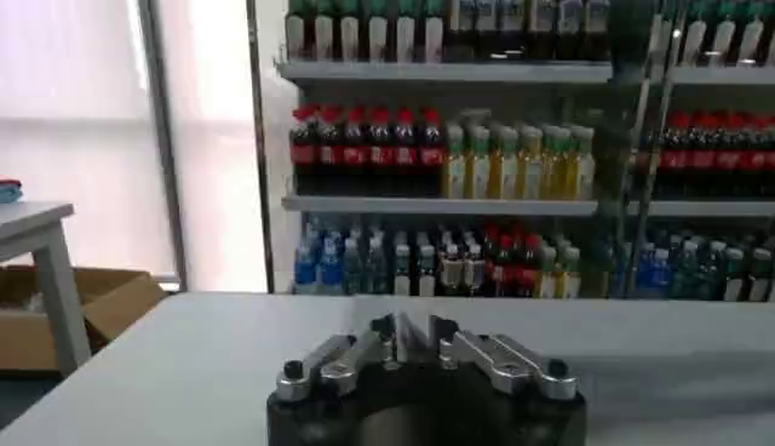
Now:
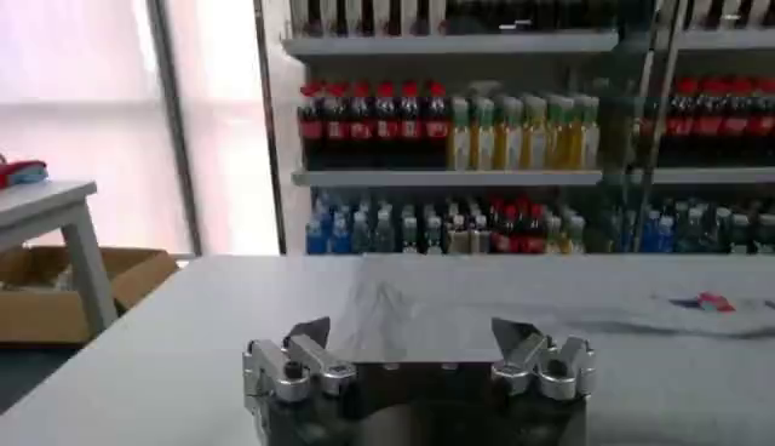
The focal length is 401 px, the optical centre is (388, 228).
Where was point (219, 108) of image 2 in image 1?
[211, 129]
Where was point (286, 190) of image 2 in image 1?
[275, 214]
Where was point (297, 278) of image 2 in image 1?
[280, 320]
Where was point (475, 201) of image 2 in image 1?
[469, 230]
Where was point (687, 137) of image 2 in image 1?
[681, 170]
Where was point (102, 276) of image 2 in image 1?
[73, 302]
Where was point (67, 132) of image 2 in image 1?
[52, 149]
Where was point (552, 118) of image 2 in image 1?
[548, 148]
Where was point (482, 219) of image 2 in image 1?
[476, 249]
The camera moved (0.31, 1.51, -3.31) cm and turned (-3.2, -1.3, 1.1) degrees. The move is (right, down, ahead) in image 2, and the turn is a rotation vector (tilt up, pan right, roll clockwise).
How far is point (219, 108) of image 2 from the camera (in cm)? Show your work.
Match in image 1: (211, 129)
Lens distortion: small
Corrected for the turn = (211, 129) rotated by (3.2, 1.3, -1.1) degrees = (217, 109)
Parallax in x = 217 − 219 = -2 px, too small to triangulate
Depth ≈ 173.0 cm
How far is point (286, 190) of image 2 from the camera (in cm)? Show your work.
Match in image 1: (275, 214)
Lens distortion: small
Corrected for the turn = (275, 214) rotated by (3.2, 1.3, -1.1) degrees = (284, 194)
Parallax in y = 194 − 190 = 4 px, too small to triangulate
Depth ≈ 114.0 cm
